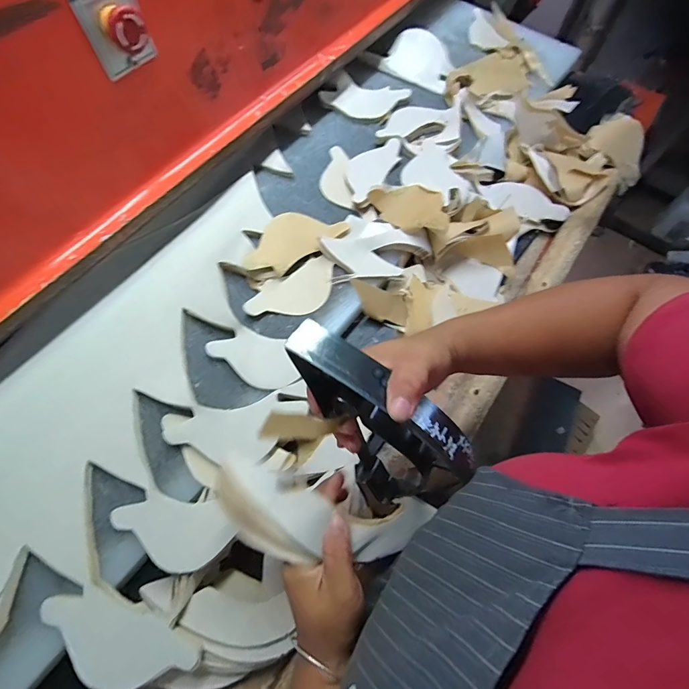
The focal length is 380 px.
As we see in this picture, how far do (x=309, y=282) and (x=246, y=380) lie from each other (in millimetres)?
168

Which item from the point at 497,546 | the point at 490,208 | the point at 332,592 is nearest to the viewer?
the point at 497,546

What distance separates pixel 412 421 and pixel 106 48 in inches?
18.18

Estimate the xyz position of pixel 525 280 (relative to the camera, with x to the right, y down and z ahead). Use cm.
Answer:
(27.9, -9.8, 58.4)

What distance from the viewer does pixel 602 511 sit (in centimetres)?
19.3

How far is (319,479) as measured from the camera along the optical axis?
0.46 metres

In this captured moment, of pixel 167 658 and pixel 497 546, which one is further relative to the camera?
pixel 167 658

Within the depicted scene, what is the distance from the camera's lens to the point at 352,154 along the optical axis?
2.176 ft

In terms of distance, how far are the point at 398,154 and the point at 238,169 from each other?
27.4 cm

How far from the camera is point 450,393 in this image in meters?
0.52

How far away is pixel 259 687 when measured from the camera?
1.266ft

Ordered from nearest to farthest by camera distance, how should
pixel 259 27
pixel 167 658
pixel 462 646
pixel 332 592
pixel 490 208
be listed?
1. pixel 462 646
2. pixel 332 592
3. pixel 167 658
4. pixel 259 27
5. pixel 490 208

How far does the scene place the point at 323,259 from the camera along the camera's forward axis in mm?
566

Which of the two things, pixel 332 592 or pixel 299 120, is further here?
pixel 299 120

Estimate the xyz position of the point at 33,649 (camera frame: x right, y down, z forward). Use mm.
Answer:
(-308, 302, 376)

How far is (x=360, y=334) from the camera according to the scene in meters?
0.58

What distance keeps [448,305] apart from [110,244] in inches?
18.05

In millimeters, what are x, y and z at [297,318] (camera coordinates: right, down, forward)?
(-67, -37, 537)

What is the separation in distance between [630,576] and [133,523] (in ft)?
1.45

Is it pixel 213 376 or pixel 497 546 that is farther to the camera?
pixel 213 376

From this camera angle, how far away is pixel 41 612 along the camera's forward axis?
1.269 ft

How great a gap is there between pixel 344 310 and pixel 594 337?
1.034 feet

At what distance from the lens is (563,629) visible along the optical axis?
0.18 meters
